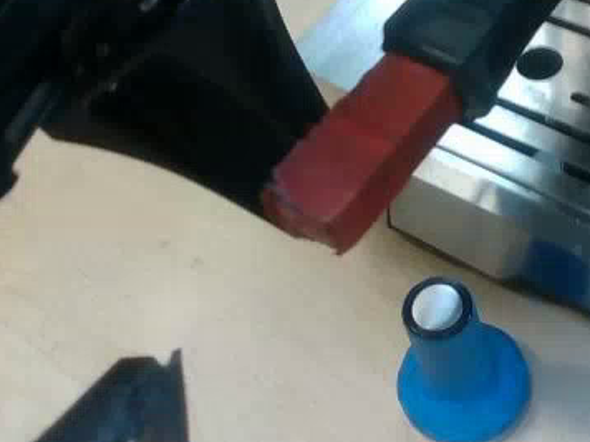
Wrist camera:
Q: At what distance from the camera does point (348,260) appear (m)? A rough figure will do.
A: Approx. 0.45 m
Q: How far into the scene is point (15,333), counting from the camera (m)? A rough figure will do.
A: Approx. 0.47 m
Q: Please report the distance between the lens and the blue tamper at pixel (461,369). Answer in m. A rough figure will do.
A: Approx. 0.35 m
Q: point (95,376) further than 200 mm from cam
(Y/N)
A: Y
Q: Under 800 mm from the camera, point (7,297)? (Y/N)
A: Y
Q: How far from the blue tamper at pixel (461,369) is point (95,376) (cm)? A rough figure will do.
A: Approx. 17 cm
